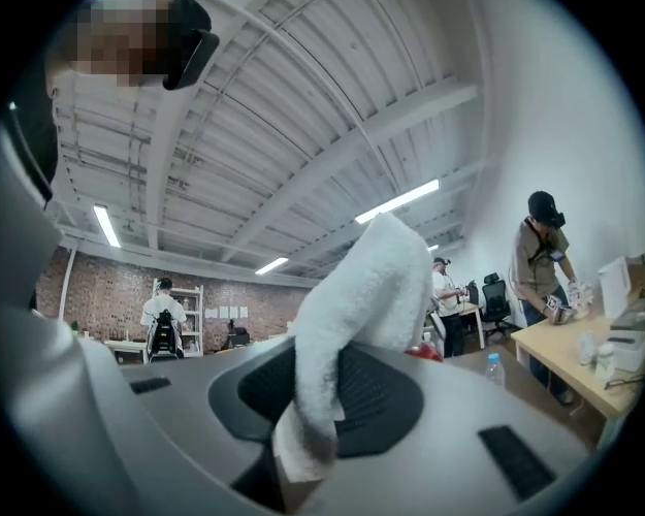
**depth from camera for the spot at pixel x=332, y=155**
Depth: 1593 mm.

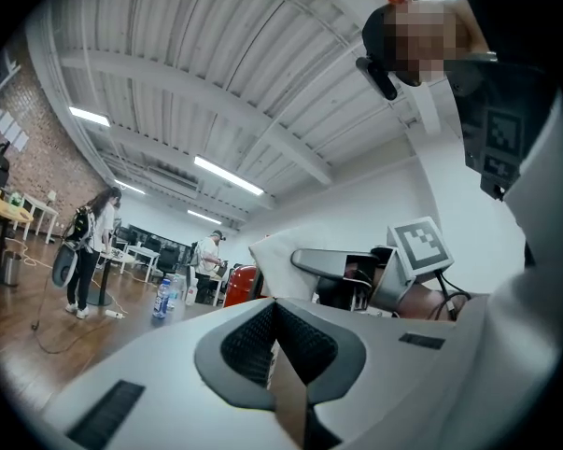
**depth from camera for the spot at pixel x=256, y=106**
Depth: 1537 mm.

